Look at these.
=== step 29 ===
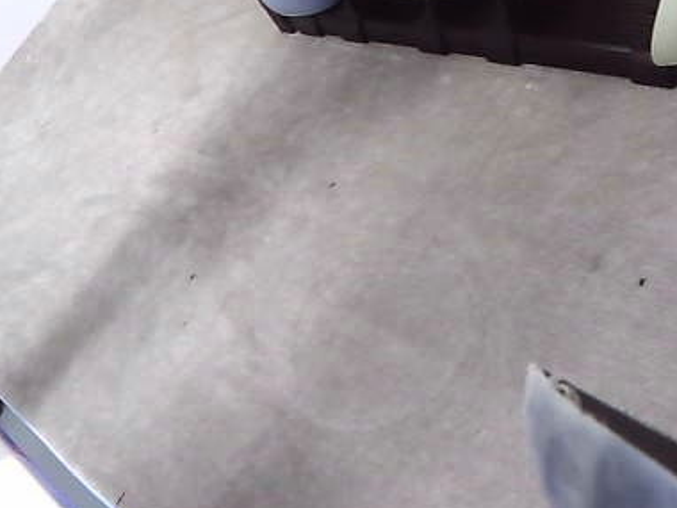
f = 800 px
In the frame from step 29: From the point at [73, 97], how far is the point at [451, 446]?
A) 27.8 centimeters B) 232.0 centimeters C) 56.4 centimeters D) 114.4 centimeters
C) 56.4 centimeters
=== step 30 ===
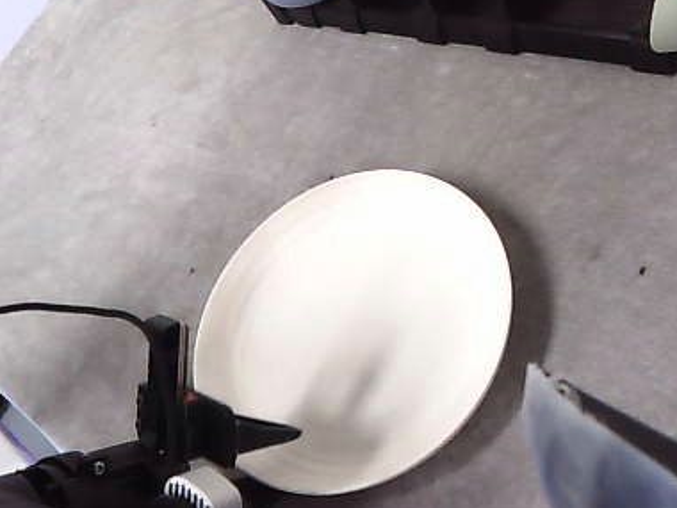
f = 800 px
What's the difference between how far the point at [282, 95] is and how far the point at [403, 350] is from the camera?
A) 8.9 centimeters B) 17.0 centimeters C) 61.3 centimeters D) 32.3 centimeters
B) 17.0 centimeters
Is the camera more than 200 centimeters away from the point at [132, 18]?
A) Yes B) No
B) No
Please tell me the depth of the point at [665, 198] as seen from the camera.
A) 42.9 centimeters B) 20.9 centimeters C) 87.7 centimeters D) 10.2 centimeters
A) 42.9 centimeters
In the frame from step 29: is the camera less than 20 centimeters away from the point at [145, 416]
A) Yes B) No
B) No
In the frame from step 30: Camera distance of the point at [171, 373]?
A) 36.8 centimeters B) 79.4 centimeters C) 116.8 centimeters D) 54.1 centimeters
A) 36.8 centimeters
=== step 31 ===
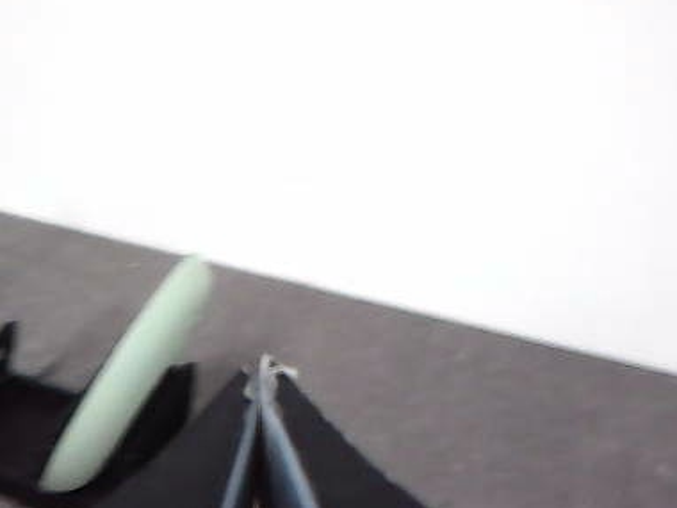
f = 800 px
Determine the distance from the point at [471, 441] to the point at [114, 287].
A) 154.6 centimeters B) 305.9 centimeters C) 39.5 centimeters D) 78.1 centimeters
C) 39.5 centimeters
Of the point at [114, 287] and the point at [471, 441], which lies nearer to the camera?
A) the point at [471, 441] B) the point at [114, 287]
A) the point at [471, 441]
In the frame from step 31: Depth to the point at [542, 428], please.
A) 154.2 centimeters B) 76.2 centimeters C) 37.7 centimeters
B) 76.2 centimeters
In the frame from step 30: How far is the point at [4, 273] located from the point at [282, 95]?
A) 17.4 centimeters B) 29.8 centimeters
B) 29.8 centimeters
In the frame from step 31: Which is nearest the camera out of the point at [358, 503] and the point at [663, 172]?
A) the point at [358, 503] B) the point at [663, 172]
A) the point at [358, 503]
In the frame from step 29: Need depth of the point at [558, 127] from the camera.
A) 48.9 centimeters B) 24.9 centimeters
A) 48.9 centimeters
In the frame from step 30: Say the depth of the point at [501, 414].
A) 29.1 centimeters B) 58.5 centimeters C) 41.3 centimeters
C) 41.3 centimeters
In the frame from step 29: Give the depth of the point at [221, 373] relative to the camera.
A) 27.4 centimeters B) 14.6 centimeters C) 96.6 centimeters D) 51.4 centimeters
D) 51.4 centimeters
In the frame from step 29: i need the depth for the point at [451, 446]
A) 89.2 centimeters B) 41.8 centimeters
B) 41.8 centimeters
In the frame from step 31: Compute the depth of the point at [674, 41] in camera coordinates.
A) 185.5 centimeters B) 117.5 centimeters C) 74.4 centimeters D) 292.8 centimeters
C) 74.4 centimeters
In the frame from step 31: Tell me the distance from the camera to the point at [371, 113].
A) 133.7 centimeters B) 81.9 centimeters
B) 81.9 centimeters
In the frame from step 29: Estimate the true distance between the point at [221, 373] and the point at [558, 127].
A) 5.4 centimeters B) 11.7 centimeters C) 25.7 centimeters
C) 25.7 centimeters
